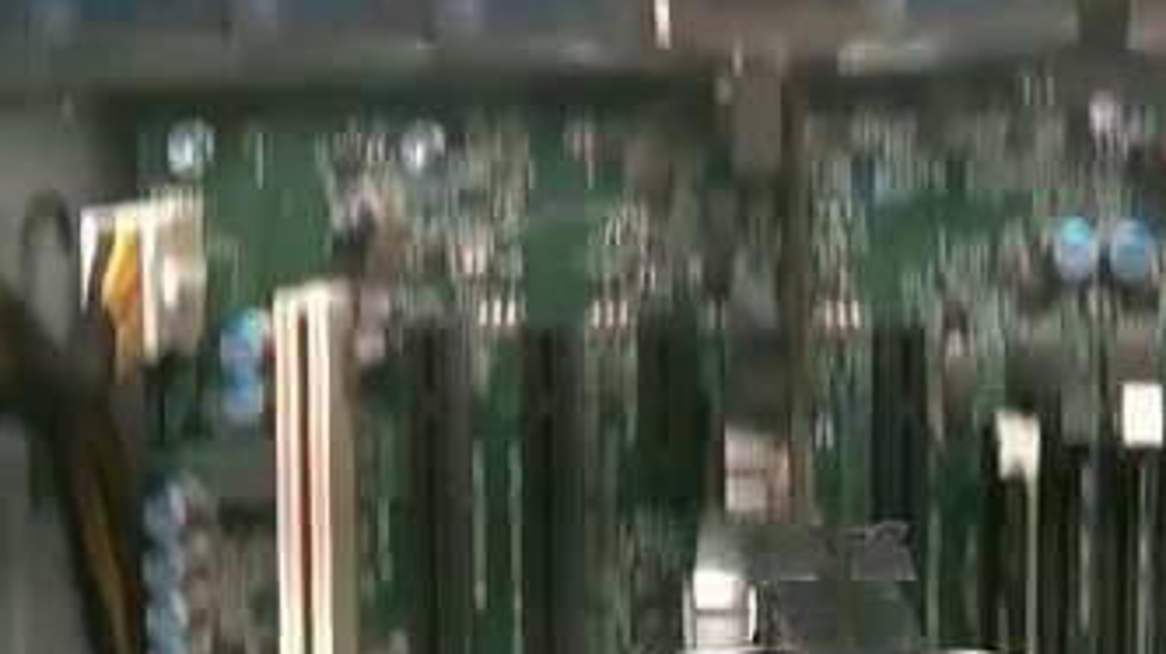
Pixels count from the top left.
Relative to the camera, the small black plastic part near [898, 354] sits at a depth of 237 mm.
